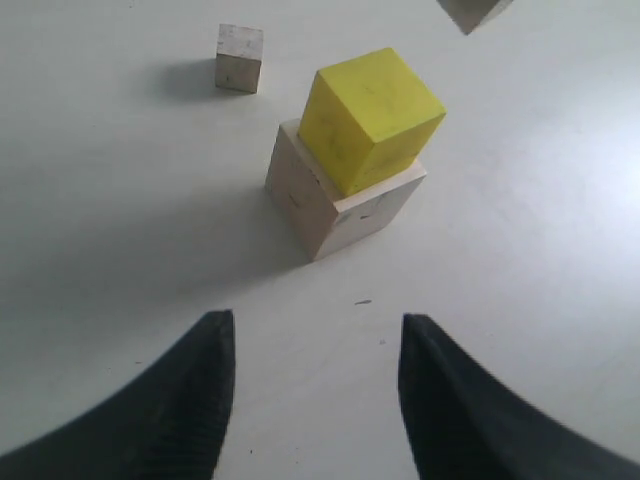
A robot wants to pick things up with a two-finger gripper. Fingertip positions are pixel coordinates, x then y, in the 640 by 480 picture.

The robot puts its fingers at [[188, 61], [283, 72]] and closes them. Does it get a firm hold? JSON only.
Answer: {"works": true}

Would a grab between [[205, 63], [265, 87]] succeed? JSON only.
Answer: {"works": true}

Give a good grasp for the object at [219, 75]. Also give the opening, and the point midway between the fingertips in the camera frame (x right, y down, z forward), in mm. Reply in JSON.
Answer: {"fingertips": [[204, 61], [269, 73]], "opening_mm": 59, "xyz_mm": [-74, -138, 455]}

